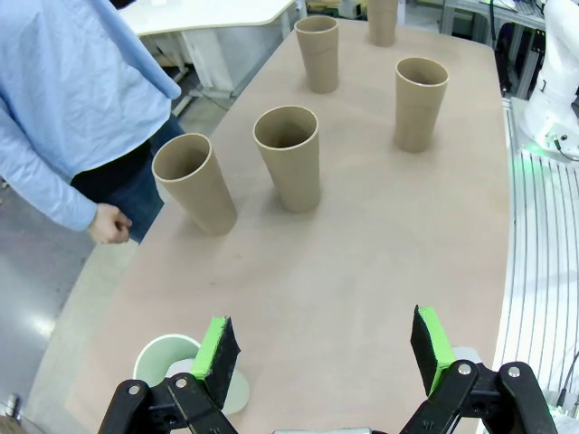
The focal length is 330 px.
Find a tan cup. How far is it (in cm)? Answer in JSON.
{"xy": [194, 189], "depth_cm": 42.4}
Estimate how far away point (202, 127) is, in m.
2.075
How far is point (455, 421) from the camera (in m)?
0.067
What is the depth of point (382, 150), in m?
0.585
